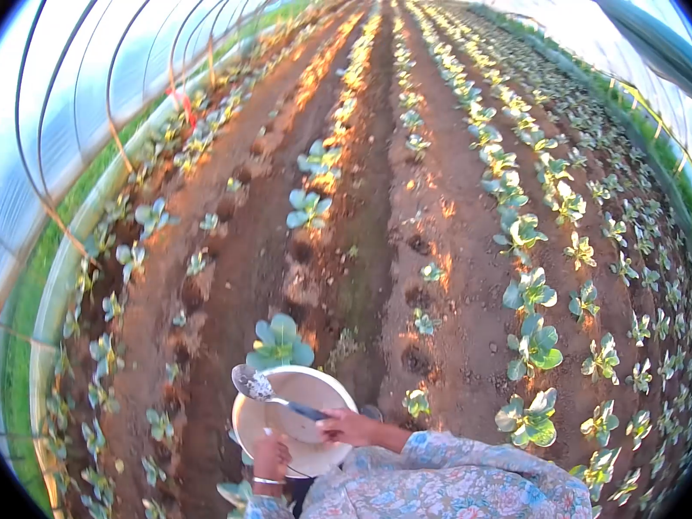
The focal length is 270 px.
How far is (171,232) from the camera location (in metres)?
1.688

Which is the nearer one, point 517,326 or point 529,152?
point 517,326

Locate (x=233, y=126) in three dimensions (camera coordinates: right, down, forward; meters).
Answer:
(-1.124, -1.296, 2.211)

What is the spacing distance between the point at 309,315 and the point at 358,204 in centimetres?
86.4

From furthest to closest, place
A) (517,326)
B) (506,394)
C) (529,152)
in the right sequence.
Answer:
1. (529,152)
2. (517,326)
3. (506,394)

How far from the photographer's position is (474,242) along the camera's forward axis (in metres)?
1.622

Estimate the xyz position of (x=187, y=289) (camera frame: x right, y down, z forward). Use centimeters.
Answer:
(-98.4, 19.9, 143.6)

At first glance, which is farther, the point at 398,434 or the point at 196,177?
the point at 196,177

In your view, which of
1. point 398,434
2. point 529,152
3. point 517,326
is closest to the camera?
point 398,434

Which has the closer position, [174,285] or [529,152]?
[174,285]

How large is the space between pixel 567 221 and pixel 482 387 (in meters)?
1.369

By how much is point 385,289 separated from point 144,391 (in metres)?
1.630

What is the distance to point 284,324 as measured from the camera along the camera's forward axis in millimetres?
1231

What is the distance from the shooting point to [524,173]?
196.2 centimetres

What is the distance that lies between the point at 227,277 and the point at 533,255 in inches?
80.95

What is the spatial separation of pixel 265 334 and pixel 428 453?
105.7 centimetres

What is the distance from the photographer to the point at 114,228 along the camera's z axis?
1.698m

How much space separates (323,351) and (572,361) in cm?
152.9

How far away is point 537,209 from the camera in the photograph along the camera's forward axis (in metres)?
1.746

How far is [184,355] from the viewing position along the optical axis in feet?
4.131

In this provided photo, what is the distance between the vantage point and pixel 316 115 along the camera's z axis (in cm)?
219.4

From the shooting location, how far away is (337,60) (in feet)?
9.057

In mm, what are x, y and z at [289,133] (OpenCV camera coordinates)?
(-498, -1103, 2110)
